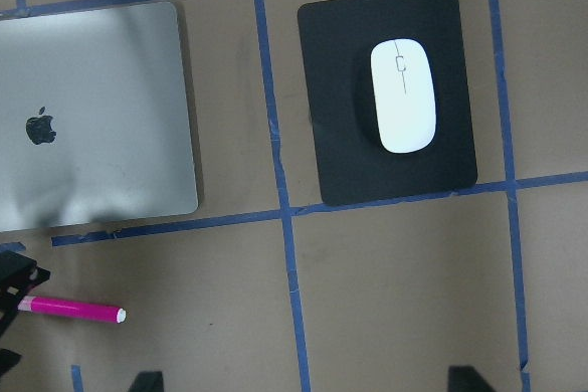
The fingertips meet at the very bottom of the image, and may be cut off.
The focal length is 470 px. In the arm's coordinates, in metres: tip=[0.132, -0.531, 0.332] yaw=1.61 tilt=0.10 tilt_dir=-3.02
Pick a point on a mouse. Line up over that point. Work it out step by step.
Mouse: at (401, 72)
Where the gripper would land: (283, 260)
Error right in the picture ≈ 0.119 m
Error up in the picture ≈ 0.187 m
Picture right, in the arm's axes = (cos(yaw), sin(yaw)) = (cos(1.61), sin(1.61)) = (-0.039, 0.999)
Picture up, in the arm's axes = (-sin(yaw), cos(yaw)) = (-0.999, -0.039)
Move = error right × picture right + error up × picture up = 0.119 × (-0.039, 0.999) + 0.187 × (-0.999, -0.039) = (-0.191, 0.112) m
New position = tip + move = (0.132, -0.531) + (-0.191, 0.112) = (-0.059, -0.419) m
Length of the move = √((-0.191)² + 0.112²) = 0.221 m
Lined up before moving (within 0.02 m)? 0.221 ≥ 0.02, so no
